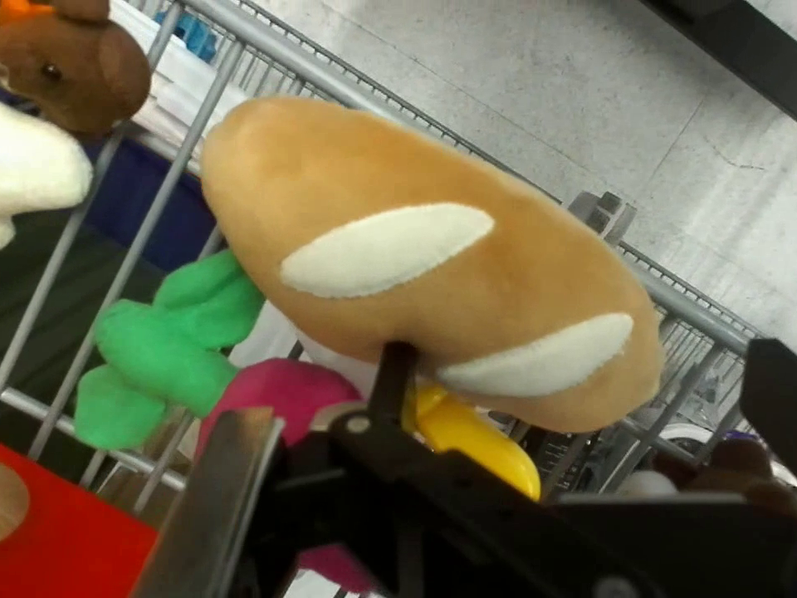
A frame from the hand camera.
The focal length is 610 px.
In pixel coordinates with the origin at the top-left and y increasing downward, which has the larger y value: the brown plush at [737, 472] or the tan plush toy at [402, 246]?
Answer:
the brown plush
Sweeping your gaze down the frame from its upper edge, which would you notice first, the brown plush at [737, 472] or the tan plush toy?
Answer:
the tan plush toy
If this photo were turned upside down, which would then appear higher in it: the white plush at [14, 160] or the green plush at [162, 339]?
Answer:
the green plush
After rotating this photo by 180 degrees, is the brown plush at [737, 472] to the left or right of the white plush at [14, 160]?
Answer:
left
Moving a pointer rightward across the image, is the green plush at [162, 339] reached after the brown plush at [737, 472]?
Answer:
no
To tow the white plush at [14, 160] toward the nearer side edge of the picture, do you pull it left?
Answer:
yes
